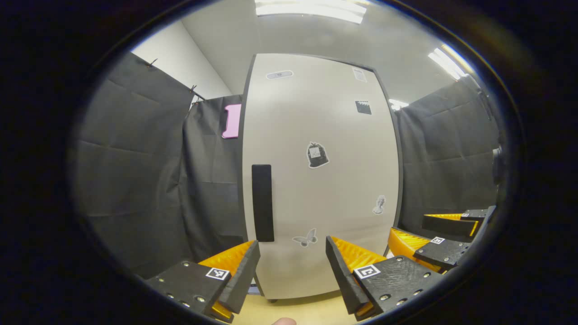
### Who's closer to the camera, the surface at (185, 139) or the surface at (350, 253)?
surface at (350, 253)

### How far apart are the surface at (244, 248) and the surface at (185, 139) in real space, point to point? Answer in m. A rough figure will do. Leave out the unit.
0.61

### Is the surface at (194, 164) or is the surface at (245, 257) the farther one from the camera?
surface at (194, 164)

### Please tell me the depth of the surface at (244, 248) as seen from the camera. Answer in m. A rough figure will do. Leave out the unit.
0.12

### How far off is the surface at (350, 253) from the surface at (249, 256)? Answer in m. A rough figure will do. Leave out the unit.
0.09

